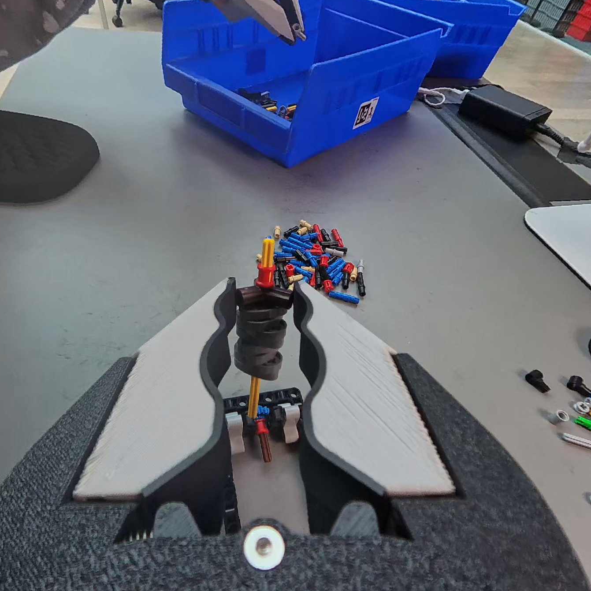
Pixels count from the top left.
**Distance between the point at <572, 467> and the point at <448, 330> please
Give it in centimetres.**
approx 11.0cm

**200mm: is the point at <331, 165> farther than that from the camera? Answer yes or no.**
yes

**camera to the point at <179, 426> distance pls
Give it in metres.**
Roughly 0.071m.

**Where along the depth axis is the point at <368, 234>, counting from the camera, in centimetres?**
Looks like 34.9cm.

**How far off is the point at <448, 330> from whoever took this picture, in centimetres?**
Its depth is about 28.3cm.

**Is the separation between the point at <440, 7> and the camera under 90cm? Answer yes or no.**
yes

